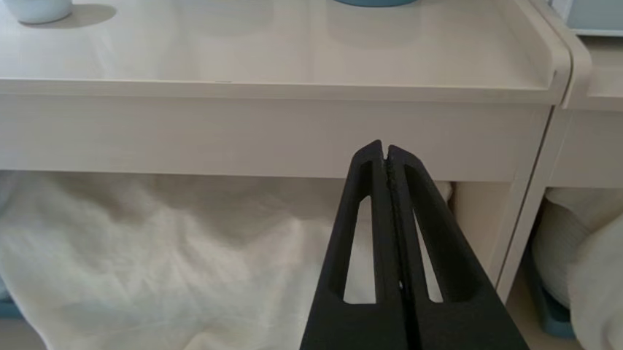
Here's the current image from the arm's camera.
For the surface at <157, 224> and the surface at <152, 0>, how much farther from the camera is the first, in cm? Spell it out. Thirteen centimetres.
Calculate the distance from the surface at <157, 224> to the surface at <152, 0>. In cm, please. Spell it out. Thirty-one centimetres.
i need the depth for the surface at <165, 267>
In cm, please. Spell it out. Seventy-two centimetres.
